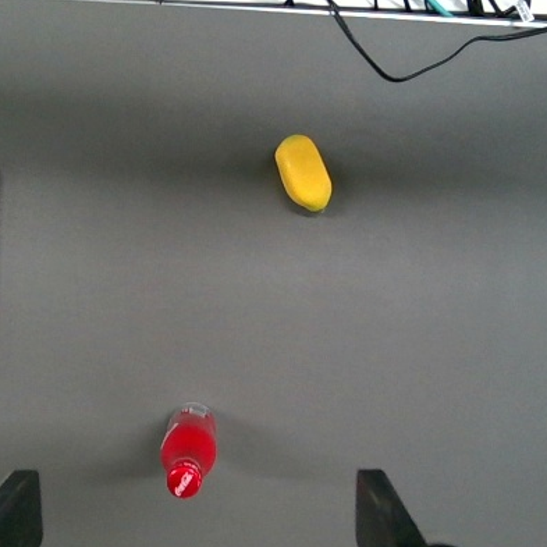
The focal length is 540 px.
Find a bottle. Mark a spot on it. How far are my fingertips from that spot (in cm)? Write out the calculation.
Where the fingertips would meet: at (193, 479), depth ≈ 15.5 cm
Bottle: at (189, 440), depth ≈ 48.5 cm
Forward = object depth - fingertip depth = 48.5 - 15.5 = 33.0 cm
Right of the fingertips ≈ -2.3 cm
Down from the fingertips ≈ 7.8 cm
Total distance = √(forward² + right² + down²) = √(33.0² + (-2.3)² + 7.8²) = 34.0 cm
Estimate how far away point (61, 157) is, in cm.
60.2
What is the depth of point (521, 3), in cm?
62.2
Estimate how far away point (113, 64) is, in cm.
60.4
